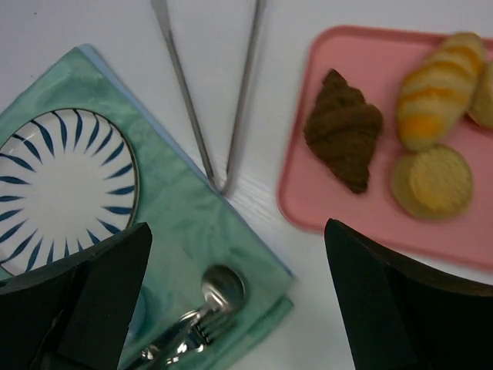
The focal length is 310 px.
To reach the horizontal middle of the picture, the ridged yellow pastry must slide left.
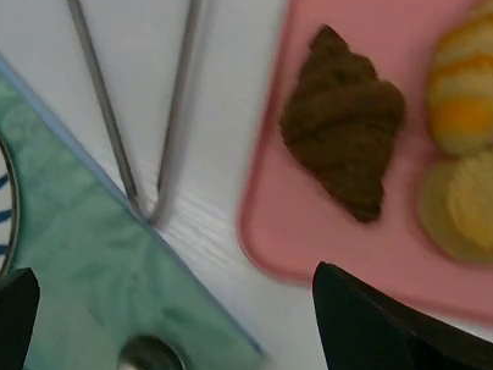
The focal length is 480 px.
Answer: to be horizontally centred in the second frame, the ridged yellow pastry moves left.
